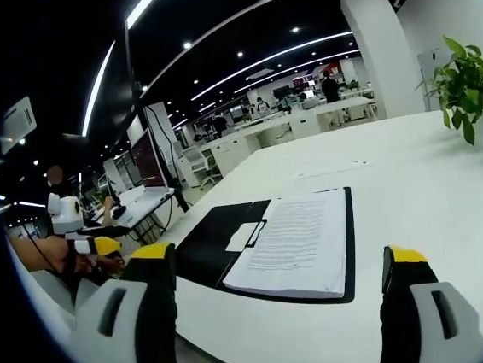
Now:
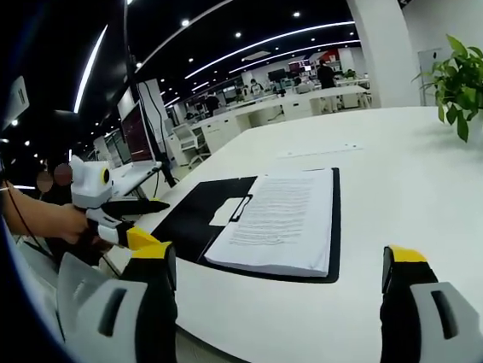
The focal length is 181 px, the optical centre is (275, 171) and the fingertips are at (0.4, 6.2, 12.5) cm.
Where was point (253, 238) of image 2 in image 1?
[270, 263]
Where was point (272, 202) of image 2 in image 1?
[287, 227]
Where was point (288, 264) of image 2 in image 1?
[305, 288]
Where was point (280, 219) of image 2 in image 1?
[295, 244]
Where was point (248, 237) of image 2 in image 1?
[265, 262]
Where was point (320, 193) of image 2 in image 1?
[333, 214]
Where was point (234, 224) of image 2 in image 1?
[250, 249]
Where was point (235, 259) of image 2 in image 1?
[253, 284]
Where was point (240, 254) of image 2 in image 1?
[258, 279]
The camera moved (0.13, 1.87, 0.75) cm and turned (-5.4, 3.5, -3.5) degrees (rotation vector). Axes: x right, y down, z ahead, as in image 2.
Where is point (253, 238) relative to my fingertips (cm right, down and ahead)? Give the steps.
In image 1: (270, 263)
Lens distortion: small
Corrected for the turn = (270, 263) rotated by (5.4, -3.5, 3.5) degrees = (254, 242)
Parallax in y = 242 − 238 = 4 px, too small to triangulate
Estimated depth ≈ 30.6 cm
Right of the camera ≈ -3.9 cm
Down from the camera ≈ 12.1 cm
Offset = (right, down, depth) − fingertips = (-3.9, 12.1, 30.6) − (0.4, 6.2, 12.5) = (-4.3, 5.9, 18.1) cm
Between the fingers? no
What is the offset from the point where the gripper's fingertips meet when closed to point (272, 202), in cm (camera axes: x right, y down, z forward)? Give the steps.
In image 1: (287, 227)
Lens distortion: small
Corrected for the turn = (287, 227) rotated by (5.4, -3.5, 3.5) degrees = (273, 209)
Parallax in y = 209 − 202 = 7 px, too small to triangulate
Estimated depth ≈ 39.0 cm
Right of the camera ≈ -0.7 cm
Down from the camera ≈ 6.9 cm
Offset = (right, down, depth) − fingertips = (-0.7, 6.9, 39.0) − (0.4, 6.2, 12.5) = (-1.1, 0.7, 26.5) cm
Between the fingers? no
